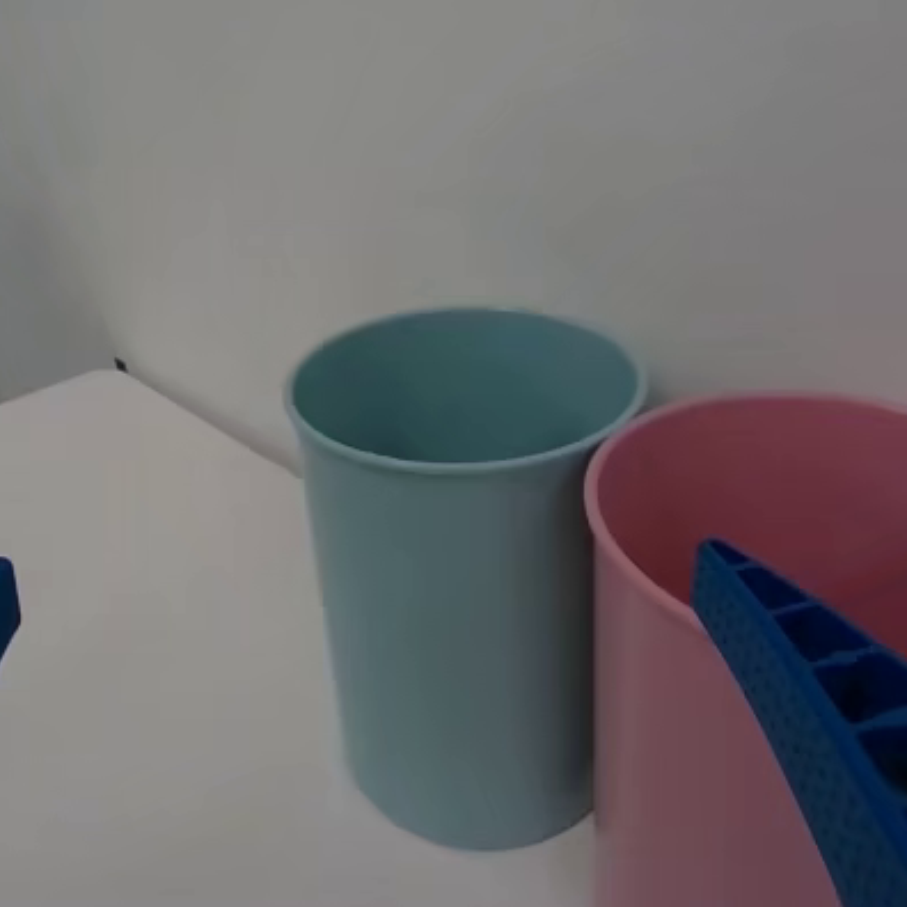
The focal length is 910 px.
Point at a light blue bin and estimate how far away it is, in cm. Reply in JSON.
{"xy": [463, 569], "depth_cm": 36.3}
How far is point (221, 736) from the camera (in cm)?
51.1
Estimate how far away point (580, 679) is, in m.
0.403
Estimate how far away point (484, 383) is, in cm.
49.4
